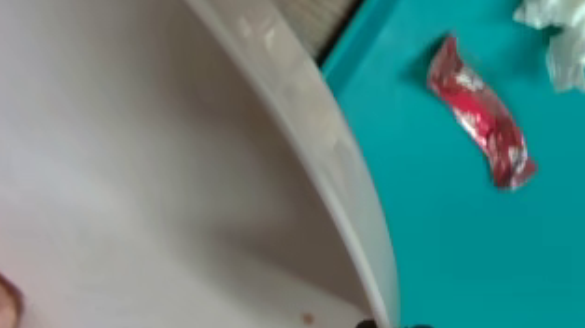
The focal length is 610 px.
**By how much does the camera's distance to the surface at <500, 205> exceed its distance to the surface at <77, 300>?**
17.3 cm

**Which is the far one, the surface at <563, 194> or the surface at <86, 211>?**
The surface at <563, 194>

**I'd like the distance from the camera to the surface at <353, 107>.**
29.8 cm

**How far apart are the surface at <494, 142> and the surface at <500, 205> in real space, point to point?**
4.0 cm

